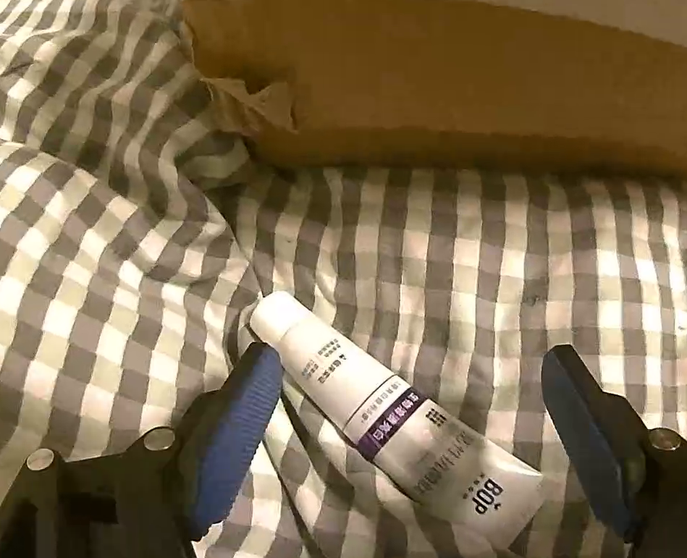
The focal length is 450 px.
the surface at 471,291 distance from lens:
0.153 m
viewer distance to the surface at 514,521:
0.107 m
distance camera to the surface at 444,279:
0.157 m
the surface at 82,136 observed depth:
0.142 m
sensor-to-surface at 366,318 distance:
0.157 m
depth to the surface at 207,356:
0.130 m
